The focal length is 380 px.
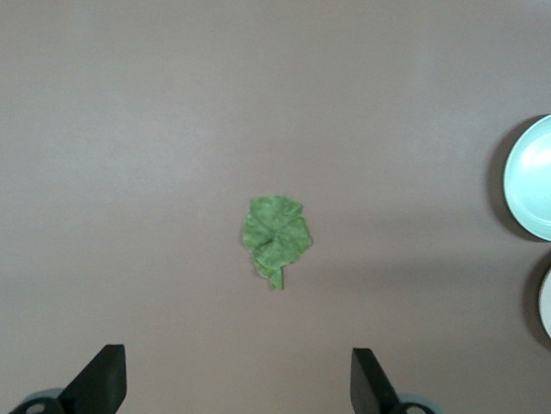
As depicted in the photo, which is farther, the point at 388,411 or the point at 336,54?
the point at 336,54

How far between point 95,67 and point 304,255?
0.436 meters

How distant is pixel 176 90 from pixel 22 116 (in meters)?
0.248

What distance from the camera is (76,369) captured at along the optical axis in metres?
0.623

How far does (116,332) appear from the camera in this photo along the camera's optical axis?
61.8cm

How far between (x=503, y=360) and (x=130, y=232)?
0.643m

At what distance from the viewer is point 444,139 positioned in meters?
0.602

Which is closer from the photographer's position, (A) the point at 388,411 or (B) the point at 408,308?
(A) the point at 388,411

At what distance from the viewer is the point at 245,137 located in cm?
59.8

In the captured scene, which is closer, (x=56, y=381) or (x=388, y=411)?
(x=388, y=411)

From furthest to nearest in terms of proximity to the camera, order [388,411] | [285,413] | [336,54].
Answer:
1. [285,413]
2. [336,54]
3. [388,411]

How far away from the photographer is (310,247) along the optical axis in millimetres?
611

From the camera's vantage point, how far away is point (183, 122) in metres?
0.596

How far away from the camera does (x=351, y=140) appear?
0.601 meters

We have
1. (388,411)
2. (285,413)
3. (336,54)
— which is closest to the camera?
(388,411)

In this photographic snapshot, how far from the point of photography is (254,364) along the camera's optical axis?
0.624 meters

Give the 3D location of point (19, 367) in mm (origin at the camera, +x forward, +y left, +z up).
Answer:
(621, 435, -273)

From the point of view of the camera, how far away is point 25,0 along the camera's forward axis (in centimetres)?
58.0

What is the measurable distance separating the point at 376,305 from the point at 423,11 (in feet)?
1.498

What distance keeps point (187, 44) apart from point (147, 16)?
0.073m

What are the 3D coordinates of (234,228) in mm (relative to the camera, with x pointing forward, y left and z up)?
(608, 65, -34)

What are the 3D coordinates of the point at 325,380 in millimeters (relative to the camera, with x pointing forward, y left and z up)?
(627, -84, -289)

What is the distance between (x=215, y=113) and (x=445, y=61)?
0.359 metres
